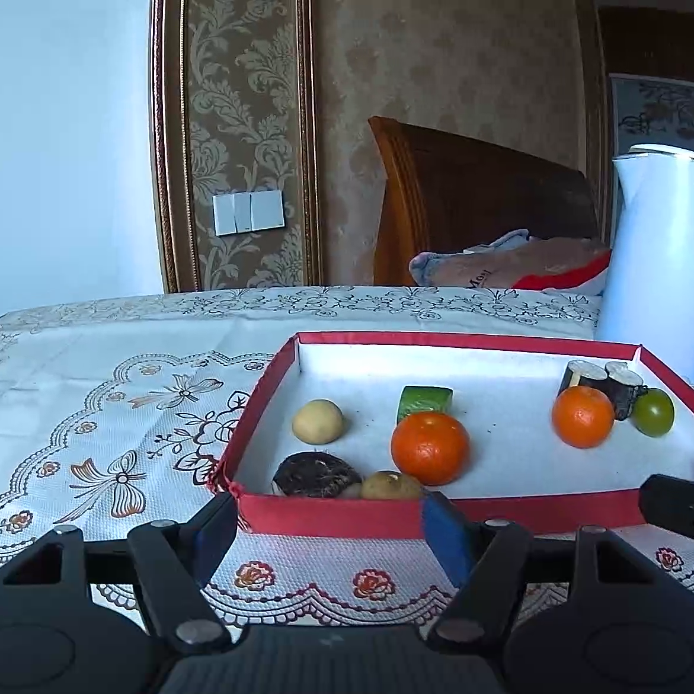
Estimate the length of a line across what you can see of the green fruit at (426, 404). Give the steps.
Physical size ≈ 3.3 cm
Endpoints: (399, 404), (451, 404)
Size in the image = 451 - 399 = 52 px
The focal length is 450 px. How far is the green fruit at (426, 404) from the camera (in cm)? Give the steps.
Distance from the camera = focal length × physical size / size in the image = 450 × 3.3 / 52 = 28.6 cm
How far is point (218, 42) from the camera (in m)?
0.712
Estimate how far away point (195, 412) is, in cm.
32.1
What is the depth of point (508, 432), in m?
0.283
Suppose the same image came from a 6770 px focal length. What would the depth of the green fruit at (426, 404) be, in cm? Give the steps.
Distance from the camera = focal length × physical size / size in the image = 6770 × 3.3 / 52 = 429.6 cm
